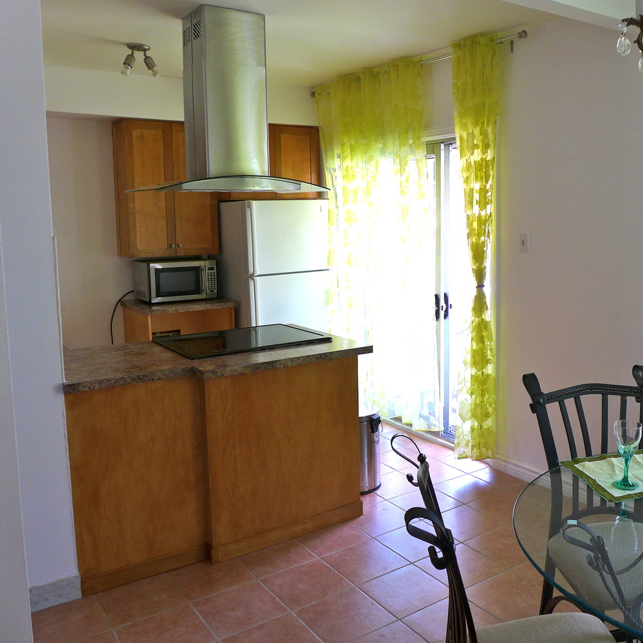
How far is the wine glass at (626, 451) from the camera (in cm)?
193.8
